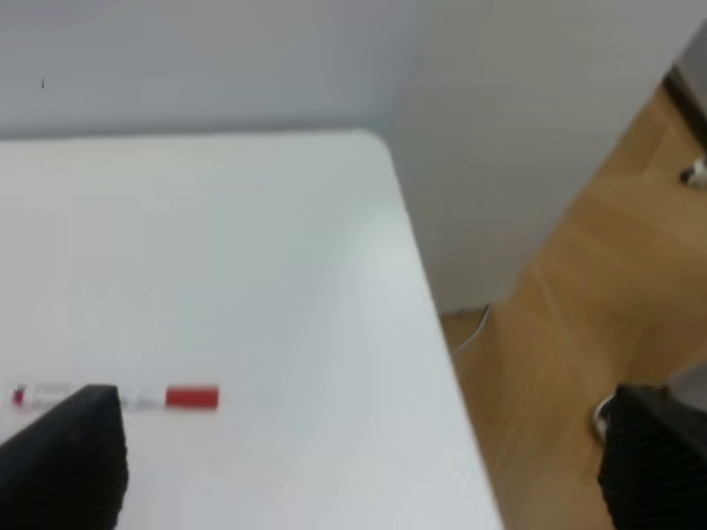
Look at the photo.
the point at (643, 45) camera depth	797mm
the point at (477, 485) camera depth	511mm
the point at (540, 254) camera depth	1625mm
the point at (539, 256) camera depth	1621mm
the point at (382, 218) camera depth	646mm
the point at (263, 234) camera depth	613mm
